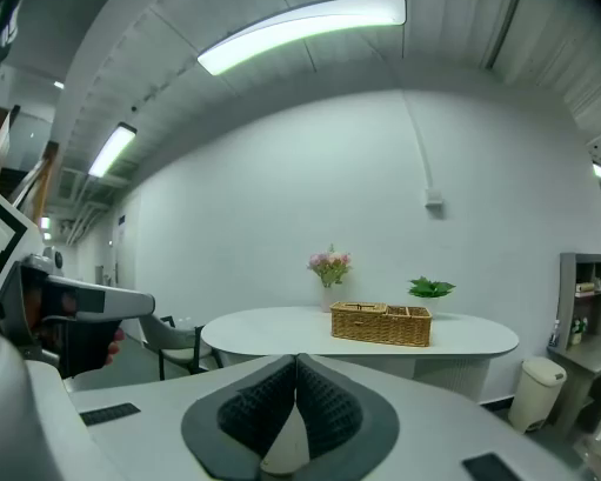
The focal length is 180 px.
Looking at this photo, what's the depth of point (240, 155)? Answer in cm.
143.9 centimetres
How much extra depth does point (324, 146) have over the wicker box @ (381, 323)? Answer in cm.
70.2 centimetres
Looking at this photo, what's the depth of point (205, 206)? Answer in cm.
150.1 centimetres
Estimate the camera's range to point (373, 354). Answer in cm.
40.8 centimetres
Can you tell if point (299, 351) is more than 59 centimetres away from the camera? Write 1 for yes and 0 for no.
0
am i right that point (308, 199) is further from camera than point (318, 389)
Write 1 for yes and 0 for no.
1
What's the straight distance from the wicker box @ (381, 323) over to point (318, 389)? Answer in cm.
49.4 centimetres
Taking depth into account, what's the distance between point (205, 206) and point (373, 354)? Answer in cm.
164.8 centimetres
